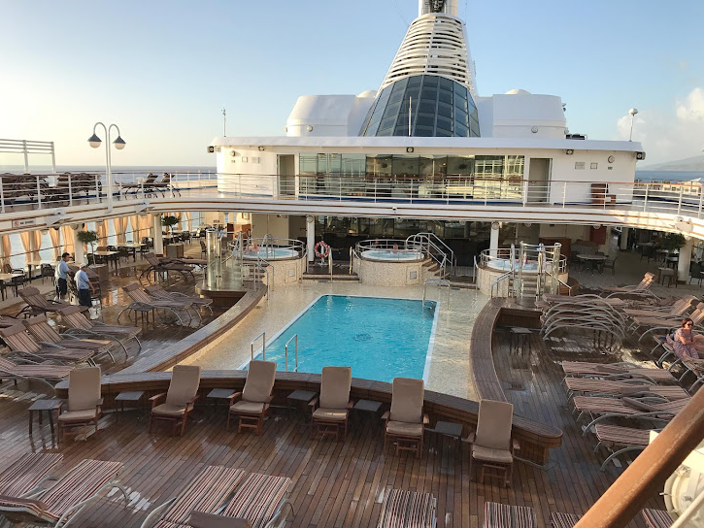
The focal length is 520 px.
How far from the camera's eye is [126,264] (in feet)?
60.1

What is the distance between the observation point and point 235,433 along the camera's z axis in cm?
631

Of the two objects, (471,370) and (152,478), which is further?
(471,370)

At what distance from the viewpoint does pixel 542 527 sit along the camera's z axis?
15.4ft

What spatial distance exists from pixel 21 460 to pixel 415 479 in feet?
12.5

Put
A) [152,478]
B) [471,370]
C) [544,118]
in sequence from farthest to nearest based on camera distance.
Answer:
[544,118] → [471,370] → [152,478]

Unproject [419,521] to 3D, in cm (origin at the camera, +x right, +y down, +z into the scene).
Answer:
(55, 208, 423)

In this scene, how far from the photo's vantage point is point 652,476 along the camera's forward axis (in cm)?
88

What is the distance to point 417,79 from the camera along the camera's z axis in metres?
26.1

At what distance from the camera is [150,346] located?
32.2 feet

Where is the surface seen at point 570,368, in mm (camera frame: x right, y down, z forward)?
(3197, 1526, 7677)

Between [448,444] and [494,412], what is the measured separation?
85 cm

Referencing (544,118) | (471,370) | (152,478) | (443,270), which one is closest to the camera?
(152,478)

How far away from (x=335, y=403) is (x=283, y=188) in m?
15.7

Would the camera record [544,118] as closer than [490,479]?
No

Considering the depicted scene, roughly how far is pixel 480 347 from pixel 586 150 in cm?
1275

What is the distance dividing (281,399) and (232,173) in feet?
52.0

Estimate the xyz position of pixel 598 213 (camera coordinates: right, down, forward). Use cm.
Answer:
(770, -159, 1638)

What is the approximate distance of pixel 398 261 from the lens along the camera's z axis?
15996 millimetres

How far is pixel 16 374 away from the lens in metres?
7.14

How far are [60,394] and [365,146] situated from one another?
1479 centimetres

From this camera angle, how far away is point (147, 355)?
9209 millimetres

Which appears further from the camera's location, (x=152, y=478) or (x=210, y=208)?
(x=210, y=208)
